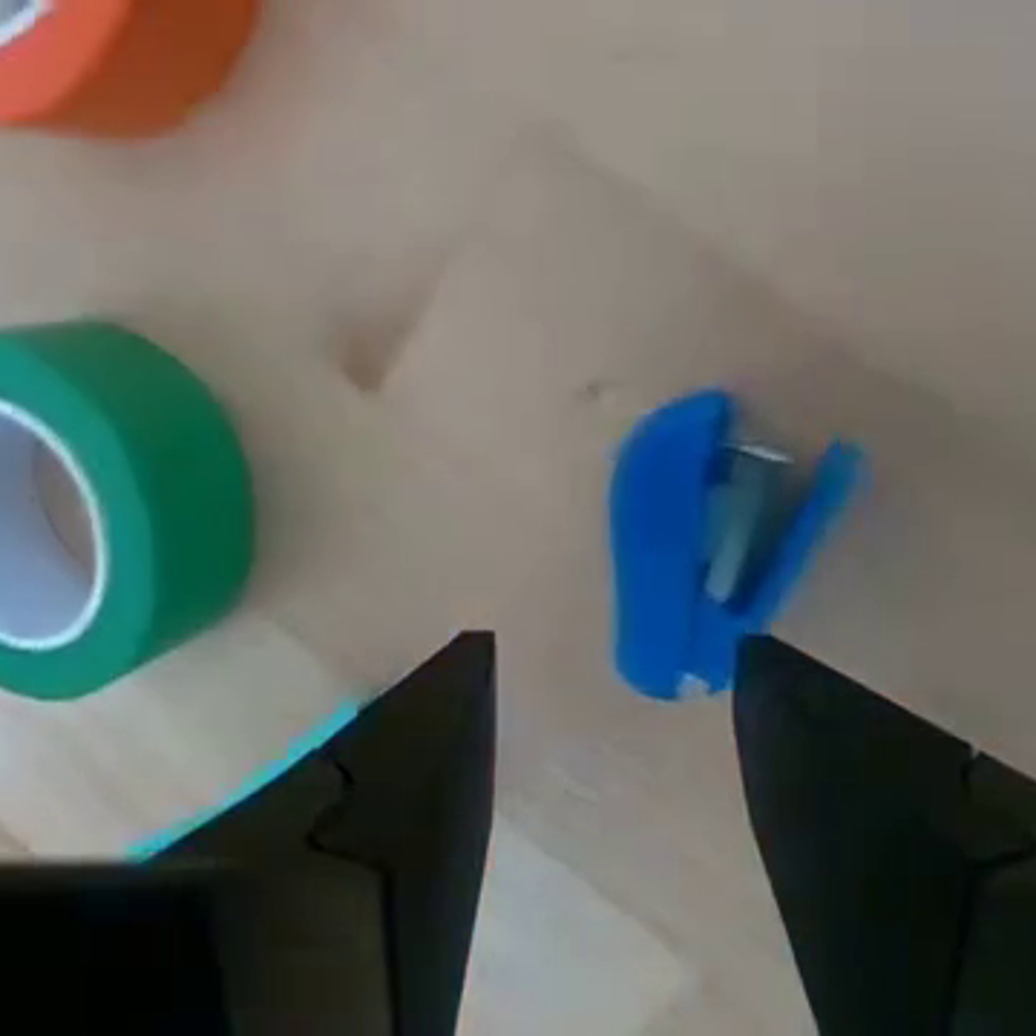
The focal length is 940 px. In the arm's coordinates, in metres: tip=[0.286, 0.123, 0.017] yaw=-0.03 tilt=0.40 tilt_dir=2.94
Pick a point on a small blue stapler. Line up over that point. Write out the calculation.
Small blue stapler: at (709, 542)
Where the gripper would land: (655, 632)
Offset right in the image ≈ 0.006 m
Offset up in the image ≈ 0.012 m
Image right, in the arm's axes = (cos(yaw), sin(yaw)) = (cos(-0.03), sin(-0.03)) = (1.000, -0.030)
Image up, in the arm's axes = (-sin(yaw), cos(yaw)) = (0.030, 1.000)
Move = offset right · image right + offset up · image up = 0.006 · (1.000, -0.030) + 0.012 · (0.030, 1.000) = (0.006, 0.012) m
Target = tip + move = (0.286, 0.123) + (0.006, 0.012) = (0.292, 0.135) m
Length of the move = √(0.006² + 0.012²) = 0.013 m
Lined up to begin with (within 0.02 m)? 0.013 < 0.02, so yes
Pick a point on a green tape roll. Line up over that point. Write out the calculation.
Green tape roll: at (56, 505)
Where the gripper would land: (655, 632)
Offset right in the image ≈ -0.113 m
Offset up in the image ≈ 0.003 m
Image right, in the arm's axes = (cos(yaw), sin(yaw)) = (cos(-0.03), sin(-0.03)) = (1.000, -0.030)
Image up, in the arm's axes = (-sin(yaw), cos(yaw)) = (0.030, 1.000)
Move = offset right · image right + offset up · image up = -0.113 · (1.000, -0.030) + 0.003 · (0.030, 1.000) = (-0.113, 0.006) m
Target = tip + move = (0.286, 0.123) + (-0.113, 0.006) = (0.173, 0.129) m
Length of the move = √((-0.113)² + 0.006²) = 0.113 m
Lined up to begin with (within 0.02 m)? 0.113 ≥ 0.02, so no
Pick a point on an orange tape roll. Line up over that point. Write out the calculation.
Orange tape roll: at (53, 53)
Where the gripper would land: (655, 632)
Offset right in the image ≈ -0.082 m
Offset up in the image ≈ 0.072 m
Image right, in the arm's axes = (cos(yaw), sin(yaw)) = (cos(-0.03), sin(-0.03)) = (1.000, -0.030)
Image up, in the arm's axes = (-sin(yaw), cos(yaw)) = (0.030, 1.000)
Move = offset right · image right + offset up · image up = -0.082 · (1.000, -0.030) + 0.072 · (0.030, 1.000) = (-0.080, 0.074) m
Target = tip + move = (0.286, 0.123) + (-0.080, 0.074) = (0.206, 0.197) m
Length of the move = √((-0.080)² + 0.074²) = 0.109 m
Lined up to begin with (within 0.02 m)? 0.109 ≥ 0.02, so no
